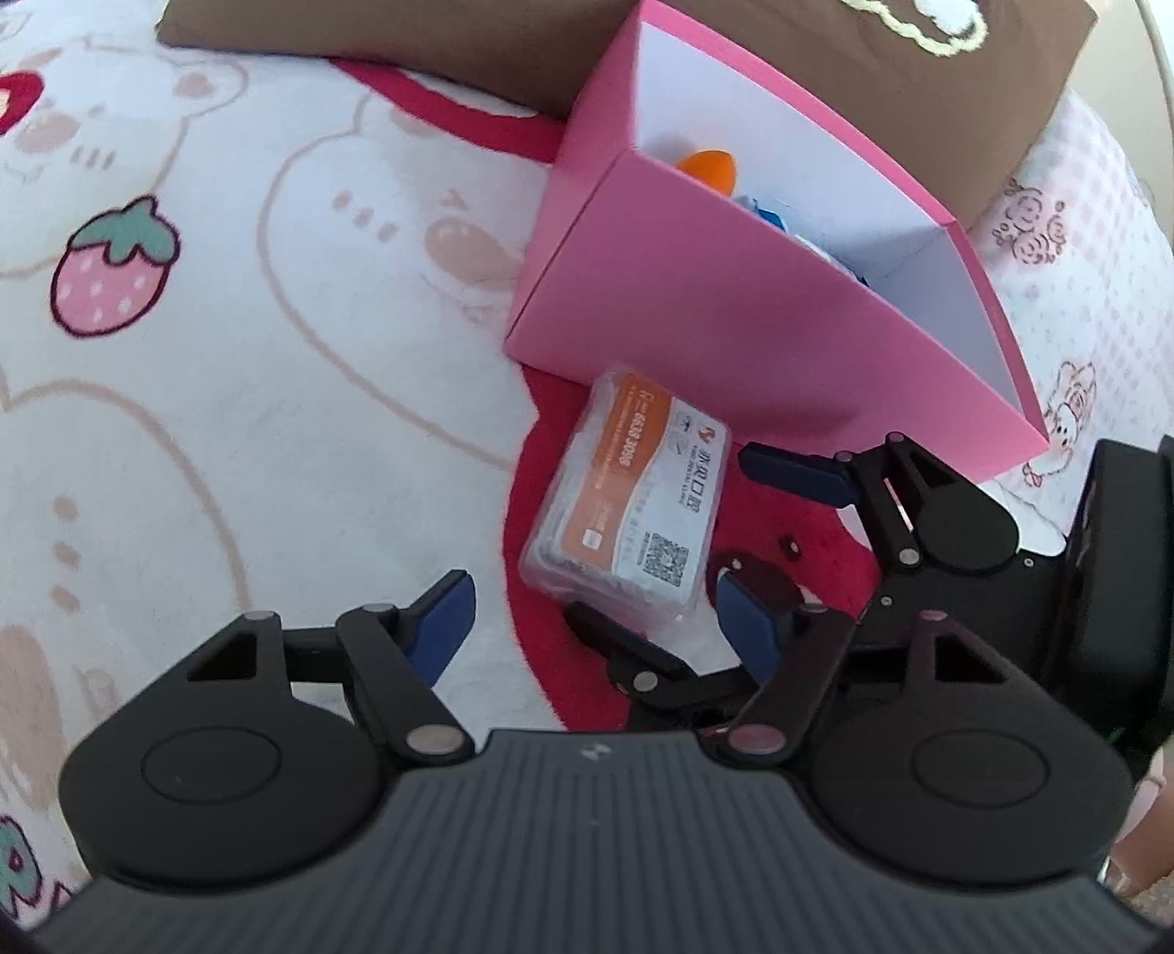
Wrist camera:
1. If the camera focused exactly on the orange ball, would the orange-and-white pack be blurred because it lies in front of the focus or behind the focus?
In front of the focus.
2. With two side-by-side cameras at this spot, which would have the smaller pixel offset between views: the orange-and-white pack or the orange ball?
The orange ball.
